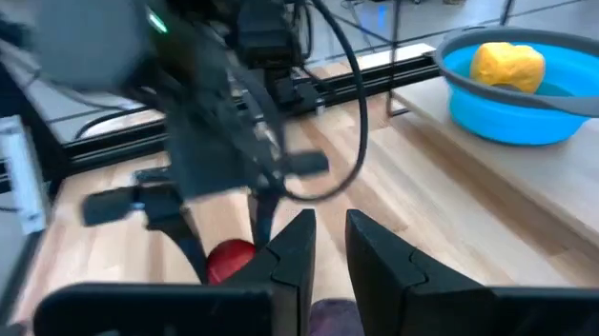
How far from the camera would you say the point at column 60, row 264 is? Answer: Around 33.9cm.
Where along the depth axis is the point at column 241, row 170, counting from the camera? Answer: 18.8cm, roughly.
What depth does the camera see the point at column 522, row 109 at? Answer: It's about 30.2cm away.
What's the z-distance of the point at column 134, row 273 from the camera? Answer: It's 32.0cm away.
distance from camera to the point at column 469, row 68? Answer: 40.6cm or so.
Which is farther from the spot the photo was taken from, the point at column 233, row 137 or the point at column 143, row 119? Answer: That's the point at column 143, row 119.
